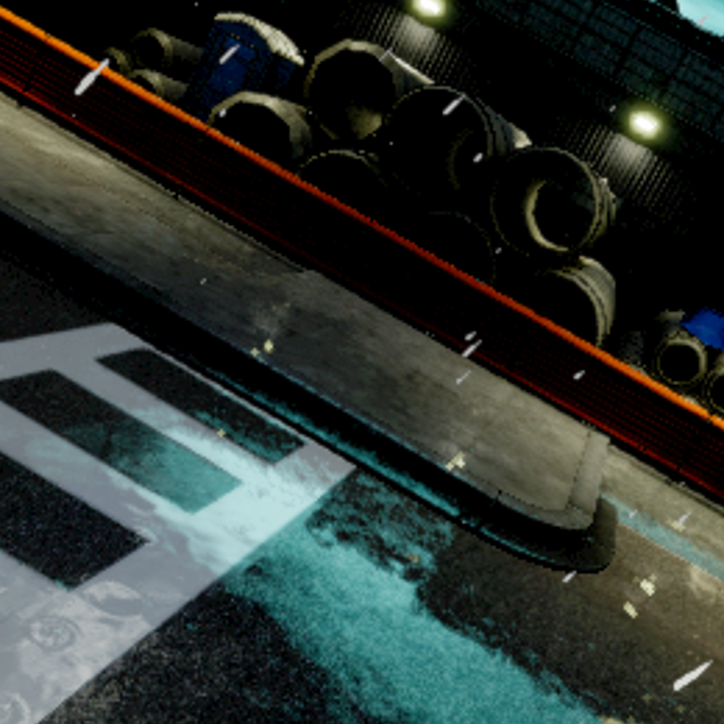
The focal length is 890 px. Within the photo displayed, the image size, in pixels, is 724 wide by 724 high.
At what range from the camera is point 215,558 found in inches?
253

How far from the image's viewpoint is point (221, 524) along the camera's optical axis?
6.85 meters

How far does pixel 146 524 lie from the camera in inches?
254

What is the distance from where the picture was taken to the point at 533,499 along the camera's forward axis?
944 centimetres

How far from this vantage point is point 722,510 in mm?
13186

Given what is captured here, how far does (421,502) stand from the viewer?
344 inches

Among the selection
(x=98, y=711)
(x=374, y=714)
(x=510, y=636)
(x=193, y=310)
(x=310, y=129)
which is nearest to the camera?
(x=98, y=711)

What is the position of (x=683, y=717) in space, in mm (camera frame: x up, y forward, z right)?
(-3004, 7108, 2717)

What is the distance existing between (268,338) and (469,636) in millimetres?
4623

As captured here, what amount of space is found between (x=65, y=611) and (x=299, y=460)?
3.32 metres

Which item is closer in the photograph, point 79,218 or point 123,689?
point 123,689

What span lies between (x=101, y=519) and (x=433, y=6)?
61.1ft

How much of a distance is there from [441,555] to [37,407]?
3.47 meters

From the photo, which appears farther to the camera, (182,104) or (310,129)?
(182,104)

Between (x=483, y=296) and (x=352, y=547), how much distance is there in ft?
23.0

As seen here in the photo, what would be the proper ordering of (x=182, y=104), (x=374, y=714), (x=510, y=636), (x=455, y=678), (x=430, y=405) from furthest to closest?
(x=182, y=104) > (x=430, y=405) > (x=510, y=636) > (x=455, y=678) > (x=374, y=714)

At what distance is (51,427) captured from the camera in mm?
7119

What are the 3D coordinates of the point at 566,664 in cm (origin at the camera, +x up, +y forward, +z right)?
(-249, 710, 170)

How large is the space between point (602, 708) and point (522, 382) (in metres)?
7.34

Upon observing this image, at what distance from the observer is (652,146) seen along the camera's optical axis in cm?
2075

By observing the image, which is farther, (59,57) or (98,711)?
(59,57)

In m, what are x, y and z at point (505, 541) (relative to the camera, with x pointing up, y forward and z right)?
(-1.78, 8.62, 1.44)

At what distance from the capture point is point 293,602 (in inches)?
249
